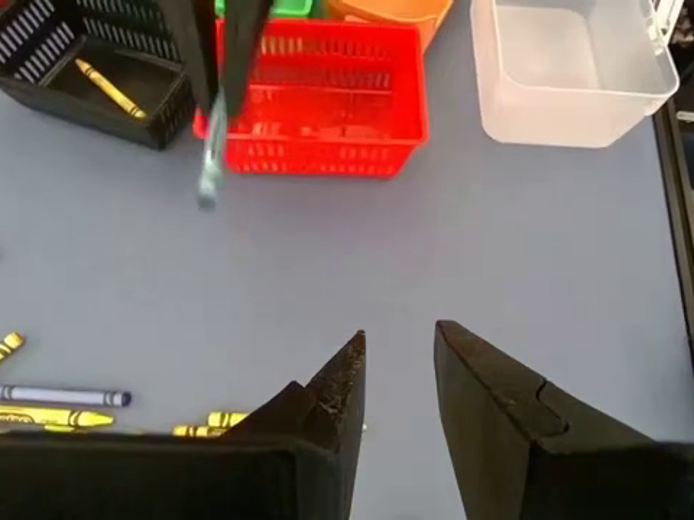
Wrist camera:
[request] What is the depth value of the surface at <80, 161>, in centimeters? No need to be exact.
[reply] 35 centimetres
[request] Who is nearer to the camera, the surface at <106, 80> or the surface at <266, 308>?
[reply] the surface at <266, 308>
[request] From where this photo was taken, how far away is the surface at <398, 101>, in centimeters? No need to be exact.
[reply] 37 centimetres
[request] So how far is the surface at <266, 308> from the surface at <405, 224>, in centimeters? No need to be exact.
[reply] 12 centimetres
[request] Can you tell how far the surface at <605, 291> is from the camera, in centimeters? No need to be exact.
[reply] 33 centimetres
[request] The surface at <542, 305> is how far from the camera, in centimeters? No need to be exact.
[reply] 32 centimetres
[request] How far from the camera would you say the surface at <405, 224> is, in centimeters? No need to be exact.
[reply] 34 centimetres
